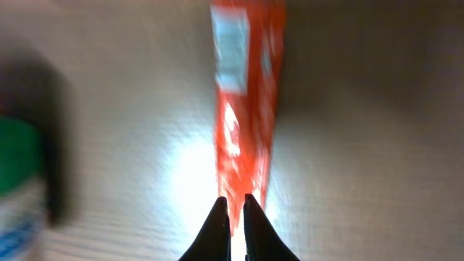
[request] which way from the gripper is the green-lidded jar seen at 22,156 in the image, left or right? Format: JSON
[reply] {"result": "left"}
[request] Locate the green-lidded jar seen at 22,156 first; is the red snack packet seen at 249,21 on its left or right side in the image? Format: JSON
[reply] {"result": "right"}
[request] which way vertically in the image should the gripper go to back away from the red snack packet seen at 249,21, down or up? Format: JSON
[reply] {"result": "down"}
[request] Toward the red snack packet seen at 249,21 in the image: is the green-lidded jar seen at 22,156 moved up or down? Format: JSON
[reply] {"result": "up"}
